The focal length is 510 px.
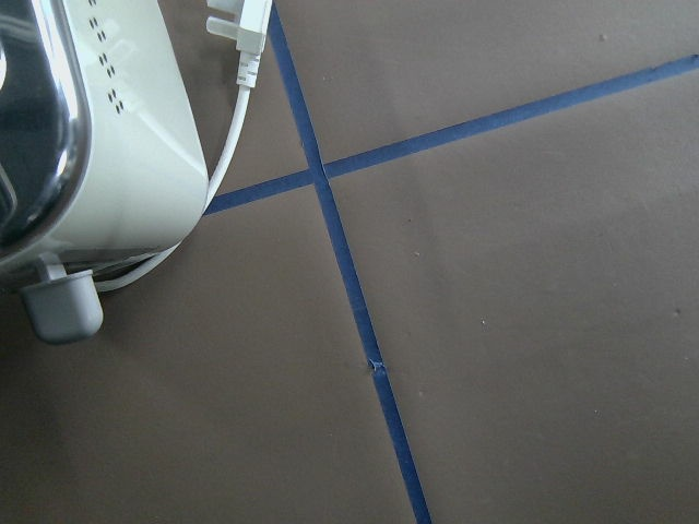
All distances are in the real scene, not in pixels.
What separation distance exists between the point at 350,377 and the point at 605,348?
17.3 centimetres

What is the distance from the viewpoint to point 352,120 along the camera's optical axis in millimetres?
332

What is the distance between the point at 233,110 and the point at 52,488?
27.6 cm

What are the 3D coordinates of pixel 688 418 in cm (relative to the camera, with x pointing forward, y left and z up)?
(34.5, -23.1, -10.5)

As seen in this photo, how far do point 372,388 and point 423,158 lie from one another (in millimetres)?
156

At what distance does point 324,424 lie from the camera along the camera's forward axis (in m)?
0.339

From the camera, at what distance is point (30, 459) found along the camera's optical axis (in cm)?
33.4

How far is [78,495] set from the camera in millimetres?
335

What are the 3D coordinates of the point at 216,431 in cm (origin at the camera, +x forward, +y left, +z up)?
(33.7, 8.8, -11.1)

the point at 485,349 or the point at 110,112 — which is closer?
the point at 110,112

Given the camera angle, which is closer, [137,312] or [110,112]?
[110,112]

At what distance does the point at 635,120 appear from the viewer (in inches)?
13.28

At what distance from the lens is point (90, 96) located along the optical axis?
0.523ft

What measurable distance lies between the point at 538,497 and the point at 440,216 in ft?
0.662

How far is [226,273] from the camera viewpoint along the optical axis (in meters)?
0.334

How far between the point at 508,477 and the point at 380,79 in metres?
0.279

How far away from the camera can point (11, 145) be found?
0.492ft

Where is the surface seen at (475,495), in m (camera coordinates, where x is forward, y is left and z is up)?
(0.343, -0.085, -0.156)

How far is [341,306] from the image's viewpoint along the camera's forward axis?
1.104 feet

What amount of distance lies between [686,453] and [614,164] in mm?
204
